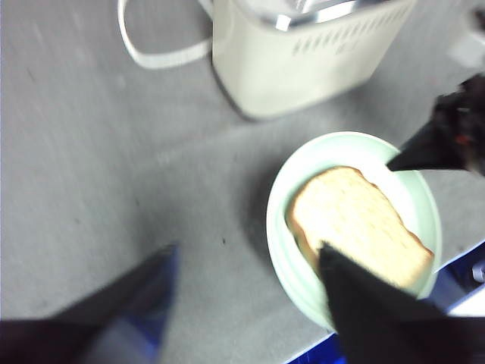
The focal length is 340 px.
The toaster at [286, 54] sits, compared with the plate at [364, 152], to the left in the photo.
The way the toaster at [286, 54] must go, vertically in the frame, to land at the plate at [364, 152] is down.
Along the image's vertical axis, the bread at [341, 210] is displaced from the toaster at [286, 54] in this direction: down.
The correct sideways move for the gripper to avoid the bread at [341, 210] is to the left.
